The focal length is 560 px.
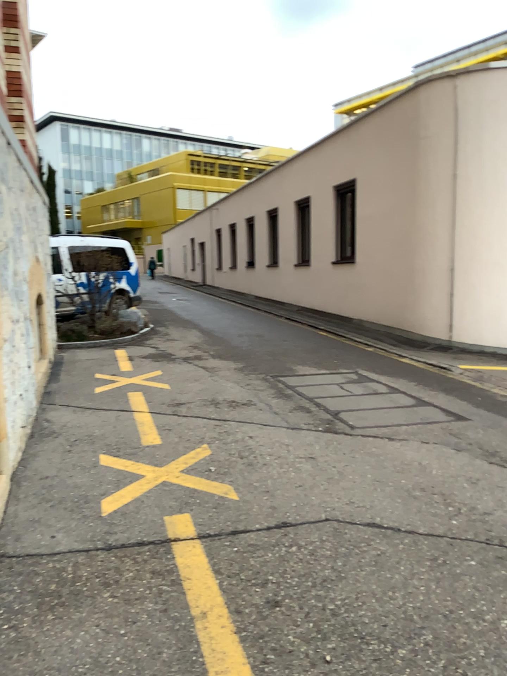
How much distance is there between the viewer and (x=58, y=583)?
2.45 metres

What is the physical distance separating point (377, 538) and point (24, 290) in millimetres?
3075

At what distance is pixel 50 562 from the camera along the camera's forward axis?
261 centimetres

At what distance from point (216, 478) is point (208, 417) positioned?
1.32 m

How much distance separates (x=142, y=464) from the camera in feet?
12.5

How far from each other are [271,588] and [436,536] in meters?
1.00

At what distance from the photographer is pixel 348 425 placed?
488cm

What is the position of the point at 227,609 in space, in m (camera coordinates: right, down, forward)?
(-0.10, 1.15, 2.30)

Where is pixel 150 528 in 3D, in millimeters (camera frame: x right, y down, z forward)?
(-540, 1048, 2955)

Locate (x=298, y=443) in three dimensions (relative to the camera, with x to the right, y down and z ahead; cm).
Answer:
(36, 89, 436)

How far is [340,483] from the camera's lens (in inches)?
142

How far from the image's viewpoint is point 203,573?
2.56 meters

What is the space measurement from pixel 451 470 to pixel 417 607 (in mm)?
1695

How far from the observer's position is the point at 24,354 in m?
4.11

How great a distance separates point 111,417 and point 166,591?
263 cm

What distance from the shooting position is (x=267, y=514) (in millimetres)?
3156

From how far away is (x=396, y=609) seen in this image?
231 centimetres
